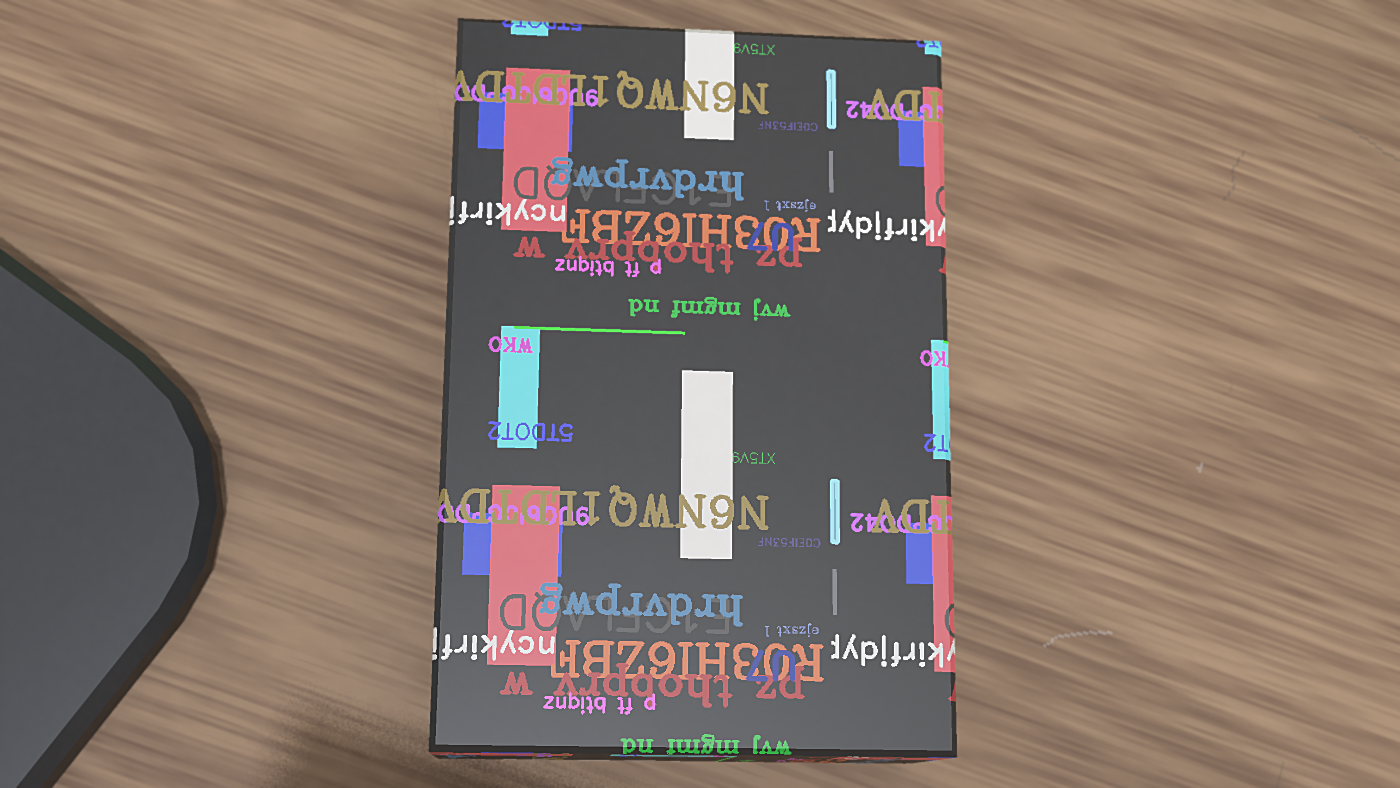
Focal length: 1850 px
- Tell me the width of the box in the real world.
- 6.4cm
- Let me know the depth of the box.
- 23.3cm
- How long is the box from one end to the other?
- 9.4cm
